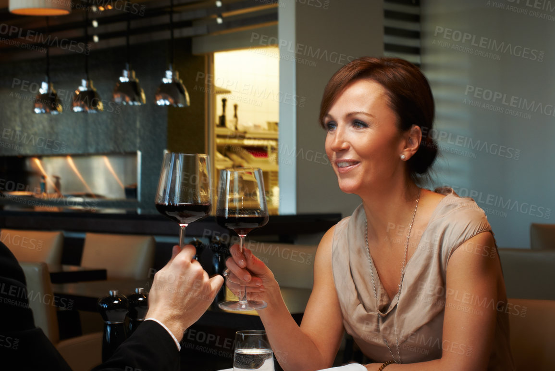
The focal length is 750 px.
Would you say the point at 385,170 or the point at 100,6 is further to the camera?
the point at 100,6

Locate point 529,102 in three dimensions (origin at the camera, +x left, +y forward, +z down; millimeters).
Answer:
(-2112, 6490, -694)

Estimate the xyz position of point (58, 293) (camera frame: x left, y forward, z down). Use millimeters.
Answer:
(984, 3314, 484)

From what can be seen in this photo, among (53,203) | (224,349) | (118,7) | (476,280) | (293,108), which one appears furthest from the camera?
(53,203)

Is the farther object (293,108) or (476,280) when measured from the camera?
(293,108)

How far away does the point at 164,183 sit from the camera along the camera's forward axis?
4.75ft

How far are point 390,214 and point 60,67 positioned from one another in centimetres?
732

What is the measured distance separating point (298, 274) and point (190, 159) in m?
2.14

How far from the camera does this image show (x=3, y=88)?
9.34 m

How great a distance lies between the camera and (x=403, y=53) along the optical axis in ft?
22.5

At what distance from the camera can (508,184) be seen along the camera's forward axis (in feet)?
21.6

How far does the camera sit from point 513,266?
3442mm

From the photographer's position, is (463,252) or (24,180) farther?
(24,180)

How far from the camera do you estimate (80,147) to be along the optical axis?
832 centimetres

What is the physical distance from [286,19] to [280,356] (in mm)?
4155

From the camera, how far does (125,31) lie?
7492mm

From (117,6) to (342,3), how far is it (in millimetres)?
2305

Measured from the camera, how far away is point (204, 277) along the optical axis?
1289 mm

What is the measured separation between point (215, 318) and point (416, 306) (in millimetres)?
1023

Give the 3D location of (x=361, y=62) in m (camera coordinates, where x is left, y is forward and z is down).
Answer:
(-0.22, 2.03, -0.33)

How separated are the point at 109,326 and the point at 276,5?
16.5 feet

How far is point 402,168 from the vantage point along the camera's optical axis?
201 cm

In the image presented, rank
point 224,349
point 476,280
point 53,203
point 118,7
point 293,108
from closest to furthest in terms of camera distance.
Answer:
point 476,280
point 224,349
point 293,108
point 118,7
point 53,203
